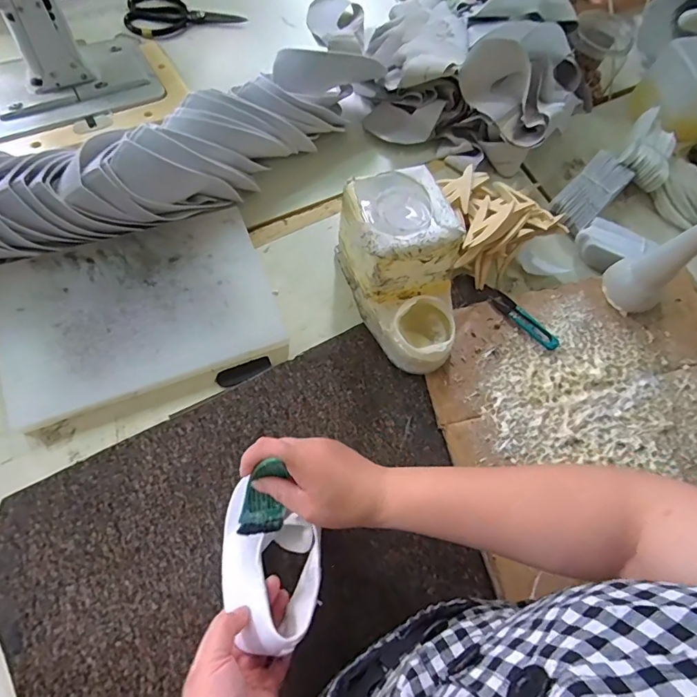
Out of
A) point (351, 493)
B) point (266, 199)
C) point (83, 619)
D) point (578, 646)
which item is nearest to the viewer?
point (578, 646)

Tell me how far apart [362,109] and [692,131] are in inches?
21.21

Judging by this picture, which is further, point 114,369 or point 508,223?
point 508,223

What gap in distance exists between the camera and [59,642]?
0.414 meters

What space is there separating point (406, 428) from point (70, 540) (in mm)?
356

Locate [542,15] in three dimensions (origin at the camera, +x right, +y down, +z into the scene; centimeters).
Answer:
(27.1, -46.6, 64.6)

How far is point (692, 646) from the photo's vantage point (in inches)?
7.60

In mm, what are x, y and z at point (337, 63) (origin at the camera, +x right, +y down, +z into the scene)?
(-15, -380, 616)

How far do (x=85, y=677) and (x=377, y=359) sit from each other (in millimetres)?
409

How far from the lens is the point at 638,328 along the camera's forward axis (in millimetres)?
577

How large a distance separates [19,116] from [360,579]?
707 mm

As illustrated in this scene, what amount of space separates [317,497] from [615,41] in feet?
2.710

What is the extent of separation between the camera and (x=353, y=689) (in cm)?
35.9

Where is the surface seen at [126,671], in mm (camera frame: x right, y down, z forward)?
(-198, 288, 411)

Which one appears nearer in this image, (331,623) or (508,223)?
(331,623)

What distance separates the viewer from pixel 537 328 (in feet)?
1.856

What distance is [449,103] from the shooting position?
0.661 m

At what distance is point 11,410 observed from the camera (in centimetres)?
46.6

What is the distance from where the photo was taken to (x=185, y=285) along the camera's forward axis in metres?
0.543

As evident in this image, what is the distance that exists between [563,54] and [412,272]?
1.330ft

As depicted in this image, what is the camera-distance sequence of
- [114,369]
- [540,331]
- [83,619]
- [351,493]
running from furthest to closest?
[540,331] > [114,369] > [83,619] > [351,493]

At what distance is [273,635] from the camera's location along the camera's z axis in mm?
369

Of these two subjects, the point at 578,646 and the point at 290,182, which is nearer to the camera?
the point at 578,646
